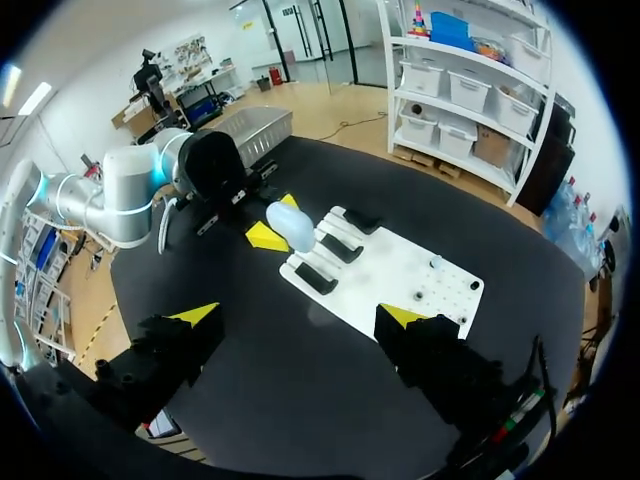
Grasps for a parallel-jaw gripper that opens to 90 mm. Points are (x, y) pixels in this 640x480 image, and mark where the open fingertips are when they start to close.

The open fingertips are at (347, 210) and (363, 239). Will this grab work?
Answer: No

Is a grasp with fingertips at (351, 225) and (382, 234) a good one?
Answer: No

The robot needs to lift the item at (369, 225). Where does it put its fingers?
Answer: [[343, 239], [366, 211]]

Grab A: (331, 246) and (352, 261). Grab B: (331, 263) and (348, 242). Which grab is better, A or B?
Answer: B

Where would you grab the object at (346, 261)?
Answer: [[333, 264], [349, 243]]

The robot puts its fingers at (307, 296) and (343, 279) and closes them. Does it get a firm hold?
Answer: Yes

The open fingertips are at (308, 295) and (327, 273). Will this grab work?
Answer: Yes

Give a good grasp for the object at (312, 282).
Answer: [[308, 295], [326, 273]]

